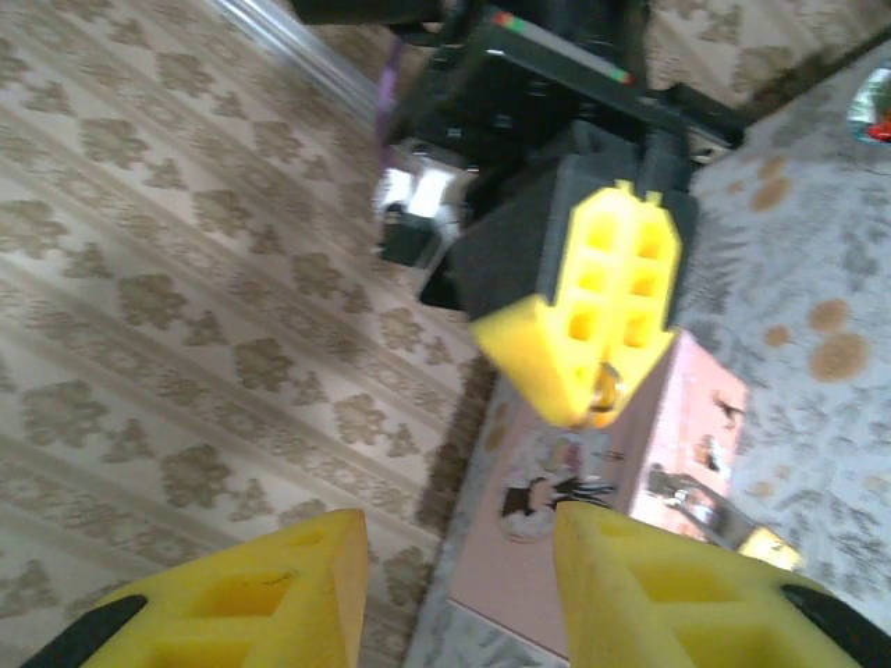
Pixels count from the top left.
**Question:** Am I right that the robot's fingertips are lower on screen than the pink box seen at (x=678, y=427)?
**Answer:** yes

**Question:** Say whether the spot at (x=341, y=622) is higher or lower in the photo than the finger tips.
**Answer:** lower

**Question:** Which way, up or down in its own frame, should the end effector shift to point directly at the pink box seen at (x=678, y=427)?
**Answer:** down

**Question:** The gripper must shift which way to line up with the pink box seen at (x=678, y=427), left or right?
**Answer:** right

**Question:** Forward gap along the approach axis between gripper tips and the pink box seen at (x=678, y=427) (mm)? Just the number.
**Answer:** 239

